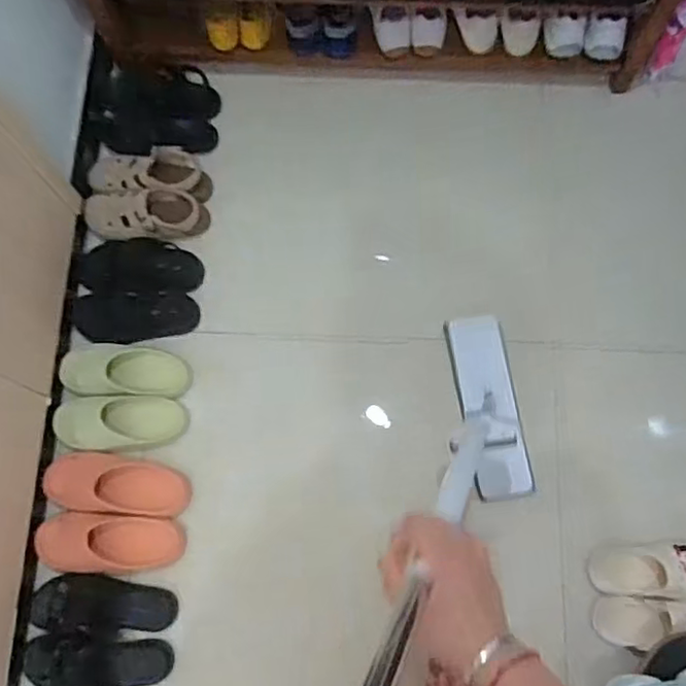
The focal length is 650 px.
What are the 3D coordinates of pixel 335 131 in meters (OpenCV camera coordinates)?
(-0.015, -0.466, 1.459)

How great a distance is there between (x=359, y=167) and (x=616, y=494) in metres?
0.875

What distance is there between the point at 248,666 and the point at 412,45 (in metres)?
1.251

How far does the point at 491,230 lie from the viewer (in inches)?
55.70

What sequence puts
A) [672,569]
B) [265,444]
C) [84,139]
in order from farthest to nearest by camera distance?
[84,139]
[265,444]
[672,569]

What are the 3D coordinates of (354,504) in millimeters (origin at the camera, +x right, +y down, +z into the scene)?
(23, 313, 1242)

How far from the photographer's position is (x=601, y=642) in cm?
108.1

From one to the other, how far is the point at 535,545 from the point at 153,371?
0.781 metres

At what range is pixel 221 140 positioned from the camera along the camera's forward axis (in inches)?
57.17

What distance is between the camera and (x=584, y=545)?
1.121 m

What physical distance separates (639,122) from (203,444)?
3.728 ft

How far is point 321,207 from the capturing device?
59.42 inches

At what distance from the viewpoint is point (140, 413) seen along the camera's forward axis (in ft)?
4.012

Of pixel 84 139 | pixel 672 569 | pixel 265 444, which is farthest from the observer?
pixel 84 139

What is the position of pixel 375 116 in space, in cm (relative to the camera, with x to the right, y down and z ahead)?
(7.2, -49.1, 143.6)

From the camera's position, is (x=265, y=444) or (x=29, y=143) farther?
(x=265, y=444)

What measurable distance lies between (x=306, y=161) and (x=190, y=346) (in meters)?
0.518

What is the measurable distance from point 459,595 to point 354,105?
119.0cm

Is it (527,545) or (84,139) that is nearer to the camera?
(527,545)

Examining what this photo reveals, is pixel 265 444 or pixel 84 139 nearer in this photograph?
pixel 265 444

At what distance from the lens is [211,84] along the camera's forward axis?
1.414 m

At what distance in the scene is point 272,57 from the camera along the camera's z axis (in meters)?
1.403

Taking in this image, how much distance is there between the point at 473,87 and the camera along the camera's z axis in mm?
1398
